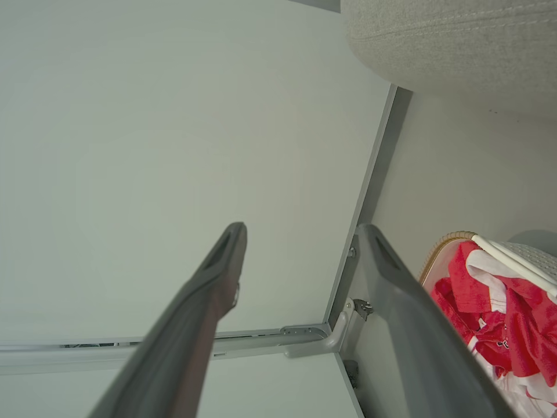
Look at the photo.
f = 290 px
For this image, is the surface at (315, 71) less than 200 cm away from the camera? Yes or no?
yes
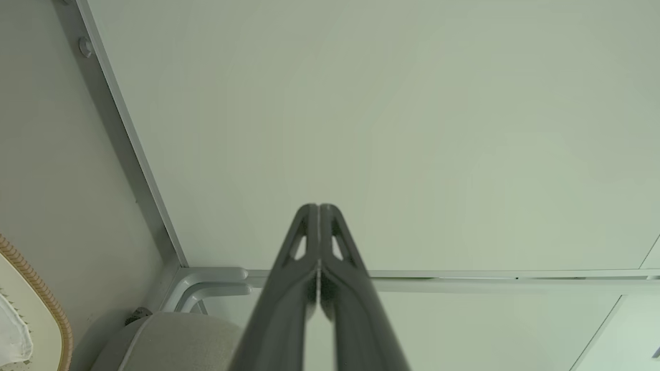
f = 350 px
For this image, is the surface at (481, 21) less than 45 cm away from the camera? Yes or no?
no
